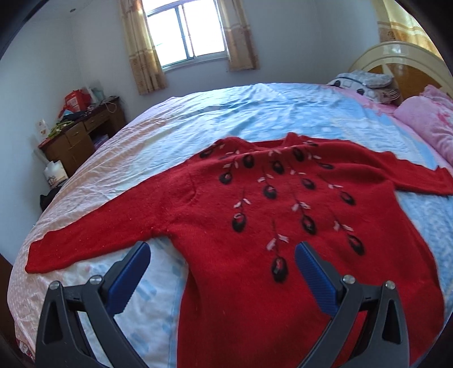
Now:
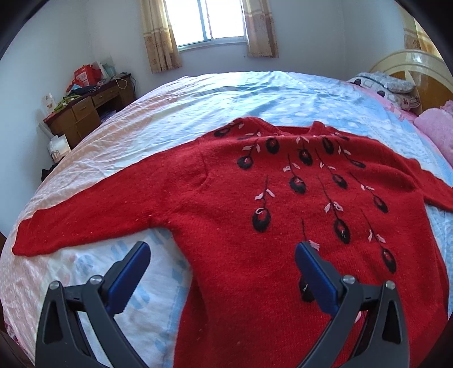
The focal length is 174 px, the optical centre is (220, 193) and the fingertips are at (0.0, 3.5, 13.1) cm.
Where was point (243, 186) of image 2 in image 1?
[225, 198]
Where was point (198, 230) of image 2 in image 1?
[190, 234]
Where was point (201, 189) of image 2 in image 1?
[191, 203]
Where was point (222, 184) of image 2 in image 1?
[208, 198]
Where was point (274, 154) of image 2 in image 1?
[250, 168]
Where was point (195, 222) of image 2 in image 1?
[188, 229]
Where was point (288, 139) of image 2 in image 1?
[262, 154]
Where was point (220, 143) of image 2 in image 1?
[205, 163]
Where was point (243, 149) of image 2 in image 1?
[224, 167]
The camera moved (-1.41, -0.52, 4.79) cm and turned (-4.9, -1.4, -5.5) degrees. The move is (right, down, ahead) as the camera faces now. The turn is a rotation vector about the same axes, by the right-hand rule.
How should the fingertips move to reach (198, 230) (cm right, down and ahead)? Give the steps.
In image 1: (190, 234)
Lens distortion: small
Corrected for the turn = (190, 234) rotated by (4.9, 1.4, 5.5) degrees = (192, 216)
Parallax in y = 216 - 230 = -14 px
Pixels from centre = 216 - 193 = 23 px
Depth = (focal length * move down - pixels from centre * move ahead) / parallax = (174 * (-0.52) - 23 * 4.79) / (-14) = (-90.48 - 110.17) / (-14) = -200.65 / (-14) = 14.3 cm
Right of the camera = (x - centre x) * depth / focal length = (198 - 220) * 14.3 / 174 = -1.8 cm
Down from the camera = (y - centre y) * depth / focal length = (230 - 193) * 14.3 / 174 = 3.0 cm
Offset = (right, down, depth) - fingertips = (-1.8, 3.0, 14.3) - (0.0, 3.5, 13.1) = (-1.8, -0.5, 1.2) cm
If I closed now, would that point be between the fingertips? maybe
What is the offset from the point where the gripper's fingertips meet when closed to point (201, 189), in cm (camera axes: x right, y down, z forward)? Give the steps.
In image 1: (191, 203)
Lens distortion: small
Corrected for the turn = (191, 203) rotated by (4.9, 1.4, 5.5) degrees = (195, 186)
Parallax in x = 195 - 201 = -6 px, too small to triangulate
Depth ≈ 20.0 cm
Right of the camera = (x - centre x) * depth / focal length = (201 - 220) * 20.0 / 174 = -2.2 cm
Down from the camera = (y - centre y) * depth / focal length = (189 - 193) * 20.0 / 174 = -0.5 cm
Offset = (right, down, depth) - fingertips = (-2.2, -0.5, 20.0) - (0.0, 3.5, 13.1) = (-2.2, -4.0, 6.9) cm
If I closed now, would that point be between the fingertips? no
